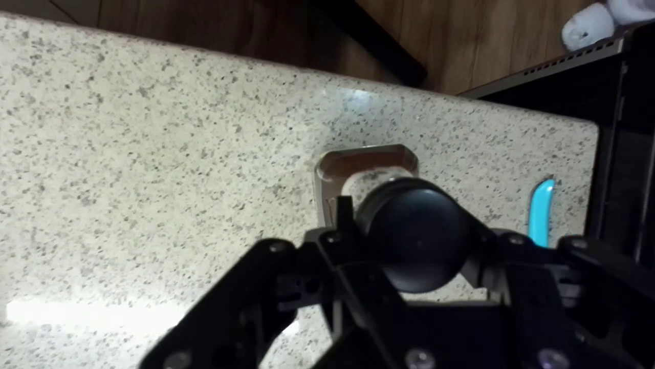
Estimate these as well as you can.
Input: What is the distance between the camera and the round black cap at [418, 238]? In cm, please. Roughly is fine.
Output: 13 cm
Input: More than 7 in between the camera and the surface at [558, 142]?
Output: yes
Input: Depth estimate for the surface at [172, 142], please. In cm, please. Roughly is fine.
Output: 32 cm
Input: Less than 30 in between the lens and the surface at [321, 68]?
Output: no
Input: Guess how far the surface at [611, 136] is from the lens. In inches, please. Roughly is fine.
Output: 15 in
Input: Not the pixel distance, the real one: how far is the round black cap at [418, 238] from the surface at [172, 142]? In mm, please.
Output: 260 mm
